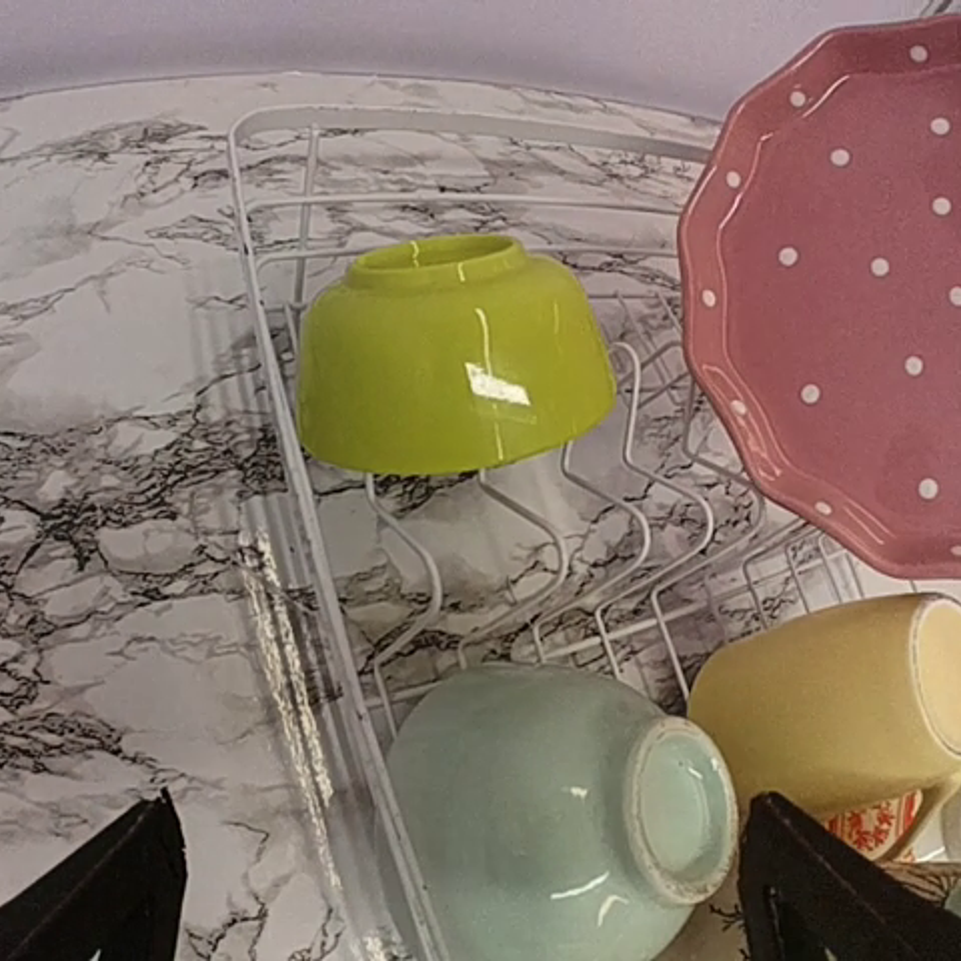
### Turning the photo upside down by spinning it 180 degrees, on which side would the yellow mug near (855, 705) appear, left or right?
left

### If the gripper pushed the yellow mug sideways away from itself, which way would the yellow mug slide, right or left, from the camera's view?
right

